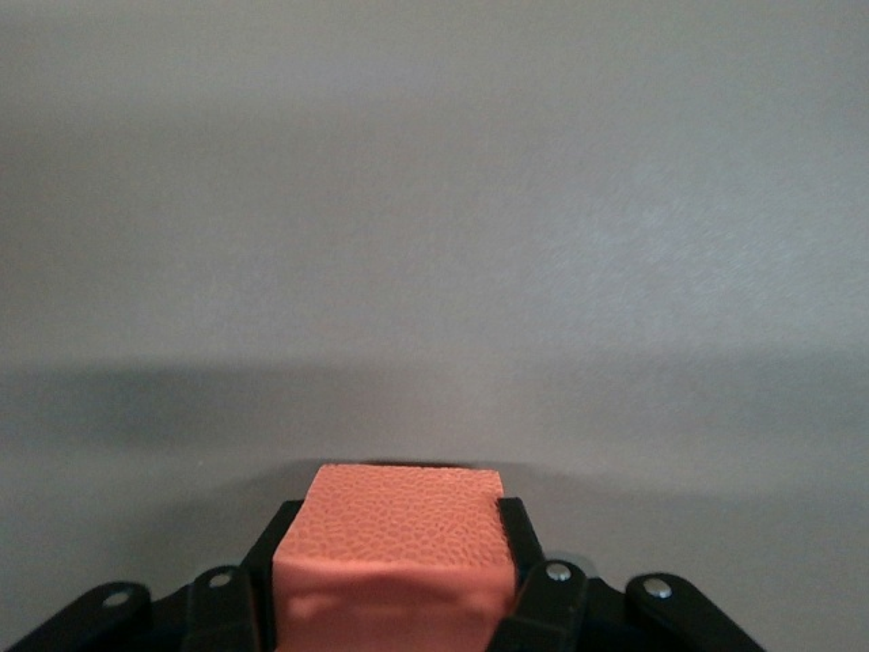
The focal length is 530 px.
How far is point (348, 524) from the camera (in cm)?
14.0
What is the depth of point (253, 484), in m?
0.20
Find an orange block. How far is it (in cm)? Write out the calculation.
Pixel: (394, 560)
Edges: (273, 558), (511, 558)
Apparent size = 511 − 273 = 238 px
Actual size ≈ 5.6 cm
Depth = focal length × actual size / apparent size = 530 × 5.6 / 238 = 12.5 cm
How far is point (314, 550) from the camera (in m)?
0.13
